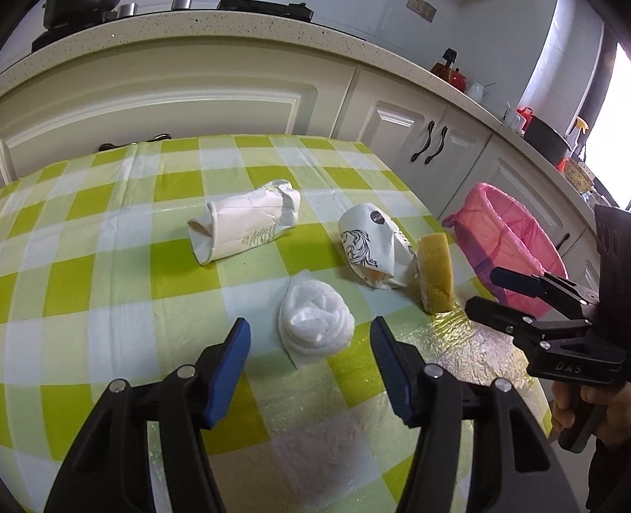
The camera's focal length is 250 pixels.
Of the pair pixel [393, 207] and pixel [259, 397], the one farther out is pixel [393, 207].
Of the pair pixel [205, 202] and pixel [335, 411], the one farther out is pixel [205, 202].
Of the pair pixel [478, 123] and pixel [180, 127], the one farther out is pixel [478, 123].
